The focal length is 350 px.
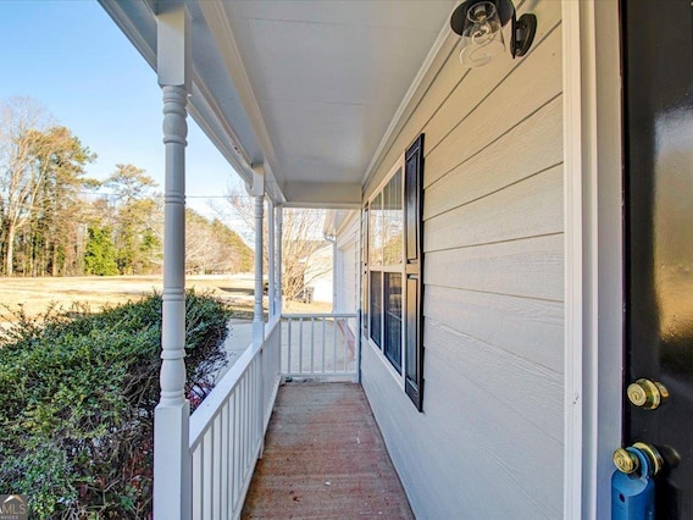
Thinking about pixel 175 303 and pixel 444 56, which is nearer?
pixel 175 303

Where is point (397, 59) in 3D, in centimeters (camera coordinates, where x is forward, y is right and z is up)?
(181, 26, 104)

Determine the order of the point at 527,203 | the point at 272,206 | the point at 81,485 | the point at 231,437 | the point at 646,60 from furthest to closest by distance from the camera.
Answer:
the point at 272,206
the point at 231,437
the point at 81,485
the point at 527,203
the point at 646,60

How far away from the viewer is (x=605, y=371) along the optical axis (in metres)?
0.79

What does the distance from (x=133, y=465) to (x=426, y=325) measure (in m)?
1.54

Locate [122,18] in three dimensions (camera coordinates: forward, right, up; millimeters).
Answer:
(1140, -738, 793)

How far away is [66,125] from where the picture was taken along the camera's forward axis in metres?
1.27

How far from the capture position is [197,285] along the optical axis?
313cm

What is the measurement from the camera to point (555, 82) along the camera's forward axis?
91 centimetres

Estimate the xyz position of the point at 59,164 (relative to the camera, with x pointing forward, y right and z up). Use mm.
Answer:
(1228, -1023, 341)

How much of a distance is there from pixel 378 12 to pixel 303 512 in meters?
2.73

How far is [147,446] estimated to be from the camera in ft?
5.43

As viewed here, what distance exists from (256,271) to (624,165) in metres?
2.54

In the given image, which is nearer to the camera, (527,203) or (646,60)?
(646,60)

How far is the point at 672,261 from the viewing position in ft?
2.28

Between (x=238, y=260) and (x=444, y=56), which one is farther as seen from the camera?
(x=238, y=260)

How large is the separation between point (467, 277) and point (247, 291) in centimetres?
319

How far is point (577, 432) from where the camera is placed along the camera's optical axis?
0.80 m

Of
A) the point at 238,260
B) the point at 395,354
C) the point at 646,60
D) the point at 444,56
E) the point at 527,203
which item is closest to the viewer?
the point at 646,60

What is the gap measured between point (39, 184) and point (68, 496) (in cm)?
106

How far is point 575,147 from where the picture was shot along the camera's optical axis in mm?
819

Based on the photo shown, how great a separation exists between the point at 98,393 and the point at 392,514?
1.83 metres

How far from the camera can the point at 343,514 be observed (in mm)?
2173
